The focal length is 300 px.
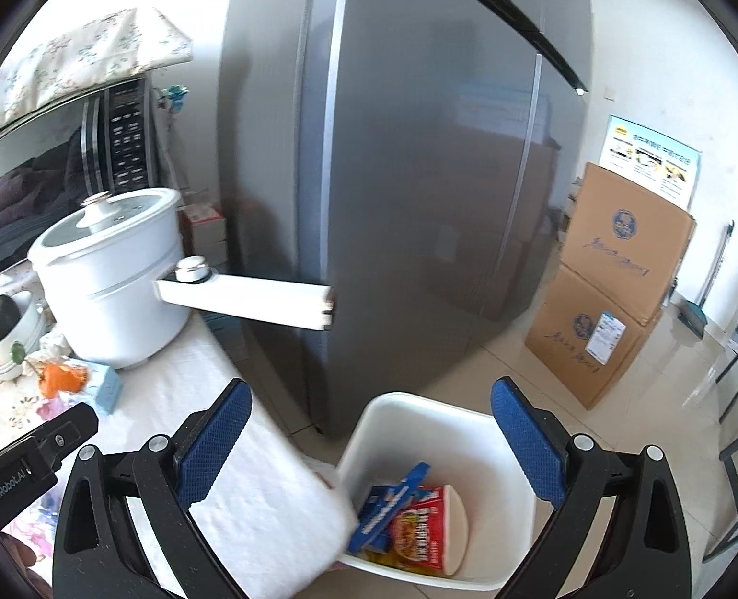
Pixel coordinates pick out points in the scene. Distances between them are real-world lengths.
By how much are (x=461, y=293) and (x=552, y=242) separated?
513 millimetres

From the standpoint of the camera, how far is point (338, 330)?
0.374 metres

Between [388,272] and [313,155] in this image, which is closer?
[313,155]

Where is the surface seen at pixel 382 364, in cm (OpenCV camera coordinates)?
(2.3, 10.8, 48.5)

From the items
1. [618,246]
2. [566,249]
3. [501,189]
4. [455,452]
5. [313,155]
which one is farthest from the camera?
[566,249]

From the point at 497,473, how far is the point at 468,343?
39.9cm

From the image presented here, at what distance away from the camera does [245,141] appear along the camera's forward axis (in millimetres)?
429

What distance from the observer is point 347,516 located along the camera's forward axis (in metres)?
0.194

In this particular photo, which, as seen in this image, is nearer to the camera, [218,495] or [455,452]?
[218,495]

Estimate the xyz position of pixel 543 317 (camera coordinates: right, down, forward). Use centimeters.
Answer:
(53.0, 5.4, 78.5)

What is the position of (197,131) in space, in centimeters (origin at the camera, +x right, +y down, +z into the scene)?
(-46.0, -44.9, 59.7)

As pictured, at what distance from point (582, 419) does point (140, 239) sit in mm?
1005

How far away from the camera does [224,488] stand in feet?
0.644

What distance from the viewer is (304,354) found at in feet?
1.491

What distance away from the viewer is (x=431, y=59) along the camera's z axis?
23.9cm

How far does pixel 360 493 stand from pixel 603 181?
0.861 metres

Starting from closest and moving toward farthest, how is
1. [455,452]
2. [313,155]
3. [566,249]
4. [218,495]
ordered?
[218,495], [313,155], [455,452], [566,249]

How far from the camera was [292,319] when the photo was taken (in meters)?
0.278

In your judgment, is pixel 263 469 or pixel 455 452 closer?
pixel 263 469

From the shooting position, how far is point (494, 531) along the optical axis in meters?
0.273

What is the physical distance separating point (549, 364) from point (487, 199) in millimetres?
614

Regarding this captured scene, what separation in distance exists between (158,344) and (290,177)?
0.267 meters

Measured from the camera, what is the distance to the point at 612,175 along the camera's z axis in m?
0.492
